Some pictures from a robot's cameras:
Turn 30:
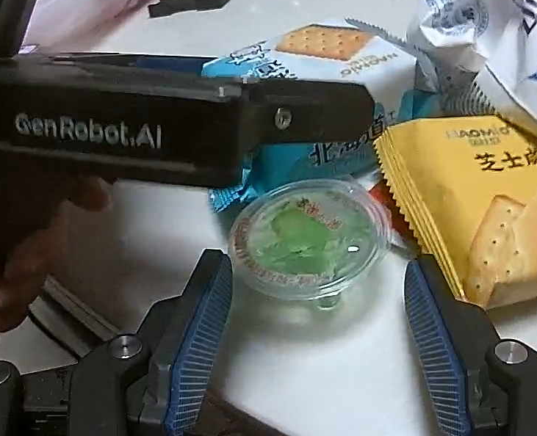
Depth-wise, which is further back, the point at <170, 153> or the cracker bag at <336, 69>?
the cracker bag at <336, 69>

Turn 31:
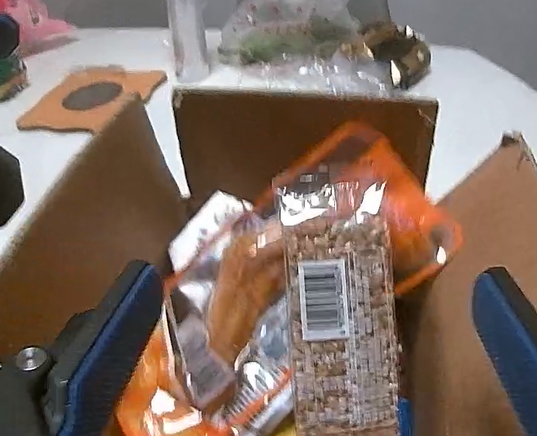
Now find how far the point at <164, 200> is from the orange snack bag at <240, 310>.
8.2cm

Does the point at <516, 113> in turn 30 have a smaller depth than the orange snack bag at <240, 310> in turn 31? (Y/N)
Y

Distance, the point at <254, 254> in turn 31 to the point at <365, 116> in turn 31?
8.1cm

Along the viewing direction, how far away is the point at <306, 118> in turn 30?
11.8cm

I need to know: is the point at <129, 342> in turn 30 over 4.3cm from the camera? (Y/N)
Y

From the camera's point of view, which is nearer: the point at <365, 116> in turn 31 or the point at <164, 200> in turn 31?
the point at <365, 116> in turn 31

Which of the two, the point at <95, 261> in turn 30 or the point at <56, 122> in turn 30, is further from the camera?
the point at <95, 261> in turn 30

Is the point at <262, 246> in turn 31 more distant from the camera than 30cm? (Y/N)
N

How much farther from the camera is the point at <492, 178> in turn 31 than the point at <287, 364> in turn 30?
6.7cm

